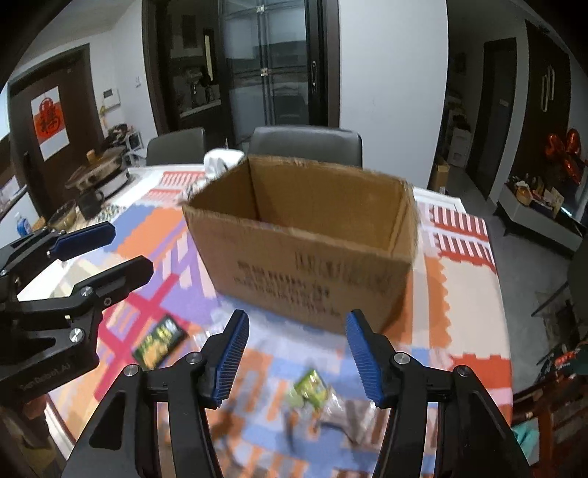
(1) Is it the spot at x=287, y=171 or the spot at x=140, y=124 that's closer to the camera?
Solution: The spot at x=287, y=171
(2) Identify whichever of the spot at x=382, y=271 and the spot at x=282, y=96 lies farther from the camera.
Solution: The spot at x=282, y=96
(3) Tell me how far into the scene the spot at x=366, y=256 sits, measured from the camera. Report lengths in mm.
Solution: 162 millimeters
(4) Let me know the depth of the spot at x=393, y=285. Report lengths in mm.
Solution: 172 millimeters
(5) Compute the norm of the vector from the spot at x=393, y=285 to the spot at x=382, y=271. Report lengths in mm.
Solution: 19 millimeters
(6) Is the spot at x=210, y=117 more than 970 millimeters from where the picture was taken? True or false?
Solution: True
